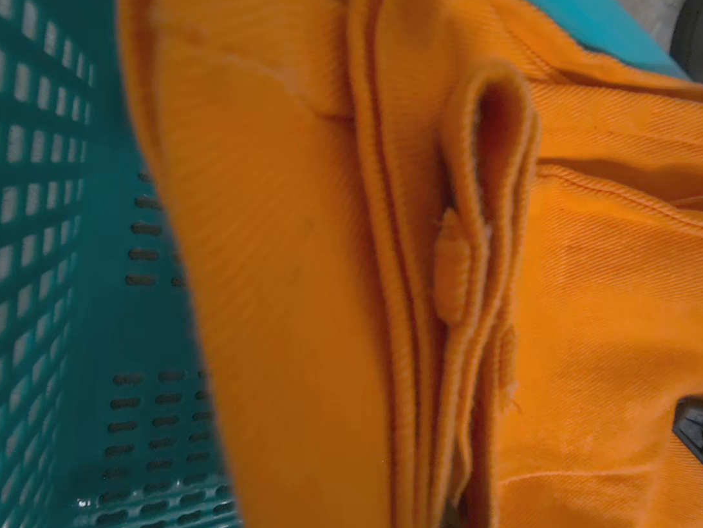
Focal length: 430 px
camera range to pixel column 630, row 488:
0.197 m
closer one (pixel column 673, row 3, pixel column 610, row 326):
Pixel column 610, row 326
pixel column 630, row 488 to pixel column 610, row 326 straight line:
0.080 m
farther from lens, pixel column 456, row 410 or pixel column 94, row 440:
Pixel column 94, row 440
